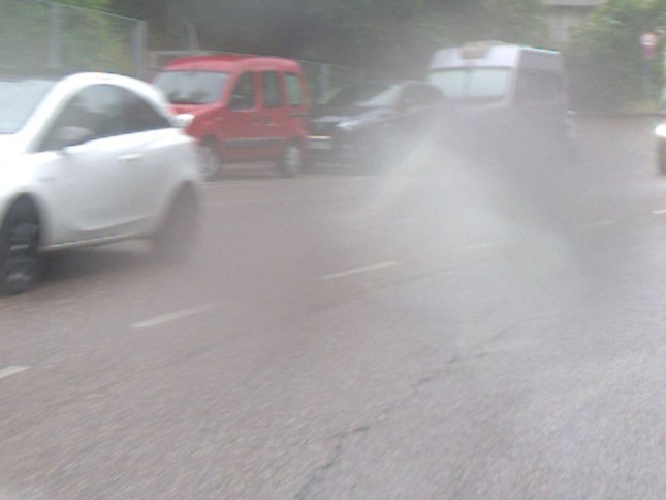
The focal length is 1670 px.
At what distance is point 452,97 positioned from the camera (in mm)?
30767

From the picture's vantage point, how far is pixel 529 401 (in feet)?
27.4

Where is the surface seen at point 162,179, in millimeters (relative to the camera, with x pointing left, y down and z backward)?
(1316, -514, -12877)

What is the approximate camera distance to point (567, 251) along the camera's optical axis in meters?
14.8

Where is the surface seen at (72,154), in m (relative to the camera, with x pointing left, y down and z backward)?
(1.83, -0.63, -11.68)

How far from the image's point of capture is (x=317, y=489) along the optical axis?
647 centimetres

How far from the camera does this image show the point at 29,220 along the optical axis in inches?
441

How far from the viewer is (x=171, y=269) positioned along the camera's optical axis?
41.6ft

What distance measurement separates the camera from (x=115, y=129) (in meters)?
12.0

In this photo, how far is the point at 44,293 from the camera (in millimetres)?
10892

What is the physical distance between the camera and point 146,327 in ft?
31.7

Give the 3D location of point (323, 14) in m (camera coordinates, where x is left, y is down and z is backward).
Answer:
(0.18, -4.77, -35.52)
